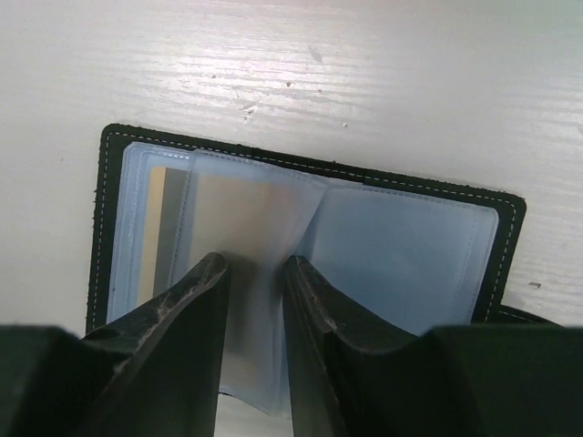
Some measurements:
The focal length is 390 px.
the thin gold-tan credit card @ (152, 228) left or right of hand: Left.
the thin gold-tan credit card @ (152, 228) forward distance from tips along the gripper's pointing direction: 18 millimeters.
